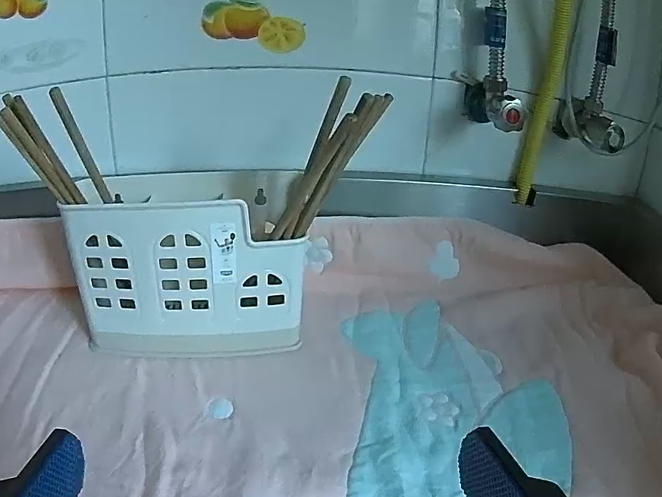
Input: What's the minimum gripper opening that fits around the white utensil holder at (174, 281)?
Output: 0.187 m
